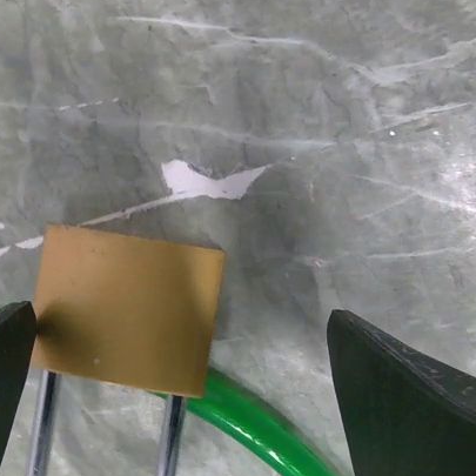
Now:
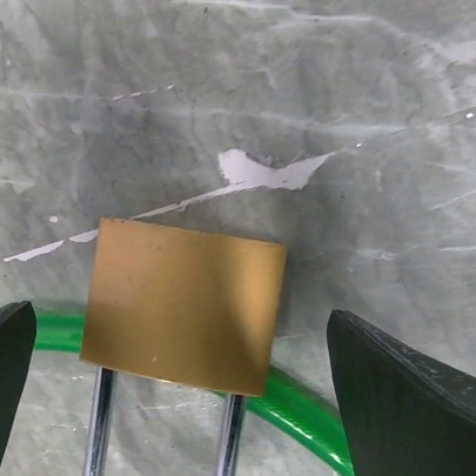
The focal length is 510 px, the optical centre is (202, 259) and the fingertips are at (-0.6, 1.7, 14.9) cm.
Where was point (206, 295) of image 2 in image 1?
[149, 299]
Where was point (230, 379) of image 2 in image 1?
[172, 379]
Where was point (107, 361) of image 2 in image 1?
[53, 364]
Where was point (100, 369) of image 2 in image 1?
[45, 372]
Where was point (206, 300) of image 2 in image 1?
[149, 303]
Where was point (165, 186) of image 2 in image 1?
[110, 194]
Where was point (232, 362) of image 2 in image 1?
[173, 363]
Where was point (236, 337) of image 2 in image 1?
[178, 340]
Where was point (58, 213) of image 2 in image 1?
[4, 219]
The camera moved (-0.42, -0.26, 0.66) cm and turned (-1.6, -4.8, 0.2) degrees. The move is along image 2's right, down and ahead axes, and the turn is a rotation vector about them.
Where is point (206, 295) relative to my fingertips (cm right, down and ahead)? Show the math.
In image 1: (149, 299)
Lens distortion: small
With the camera's turn undone = (149, 299) rotated by (1.6, 4.8, -0.2) degrees = (192, 285)
Parallax in x = 192 − 206 = -14 px
Pixels from centre = 192 − 202 = -10 px
Depth = (focal length × move right − pixels from centre × move ahead) / parallax = (510 × (-0.42) − (-10) × 0.66) / (-14) = (-214.2 − (-6.6)) / (-14) = -207.6 / (-14) = 14.8 cm
Right of the camera = (x − centre x) × depth / focal length = (206 − 202) × 14.8 / 510 = 0.1 cm
Down from the camera = (y − centre y) × depth / focal length = (295 − 259) × 14.8 / 510 = 1.0 cm
Offset = (right, down, depth) − fingertips = (0.1, 1.0, 14.8) − (-0.6, 1.7, 14.9) = (0.7, -0.7, -0.1) cm
Would closing now pinch that exact spot? yes
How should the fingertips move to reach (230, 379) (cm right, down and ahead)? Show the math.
In image 1: (172, 379)
Lens distortion: small
With the camera's turn undone = (172, 379) rotated by (1.6, 4.8, -0.2) degrees = (215, 364)
Parallax in x = 215 − 230 = -15 px
Pixels from centre = 215 − 202 = 13 px
Depth = (focal length × move right − pixels from centre × move ahead) / parallax = (510 × (-0.42) − 13 × 0.66) / (-15) = (-214.2 − 8.58) / (-15) = -222.78 / (-15) = 14.9 cm
Right of the camera = (x − centre x) × depth / focal length = (230 − 202) × 14.9 / 510 = 0.8 cm
Down from the camera = (y − centre y) × depth / focal length = (379 − 259) × 14.9 / 510 = 3.5 cm
Offset = (right, down, depth) − fingertips = (0.8, 3.5, 14.9) − (-0.6, 1.7, 14.9) = (1.4, 1.8, 0.0) cm
Would closing now pinch that exact spot? maybe
